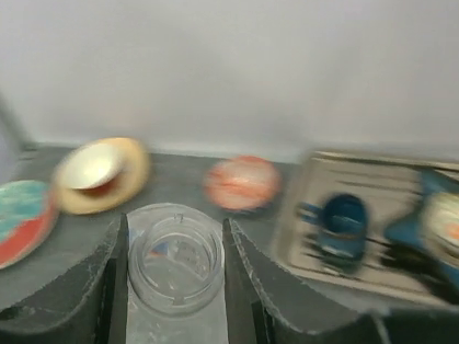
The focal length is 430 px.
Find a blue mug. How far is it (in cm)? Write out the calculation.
Pixel: (341, 220)
Edge pixels: (333, 196), (333, 258)
Span in pixels = 258 − 196 = 62 px
Real span ≈ 9.1 cm
Depth = focal length × real span ÷ span in pixels = 430 × 9.1 ÷ 62 = 63.1 cm
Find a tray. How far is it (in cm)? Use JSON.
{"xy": [385, 180], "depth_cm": 71.0}
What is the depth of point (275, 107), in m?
0.75
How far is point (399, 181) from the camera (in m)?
0.70
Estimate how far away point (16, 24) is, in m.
0.80
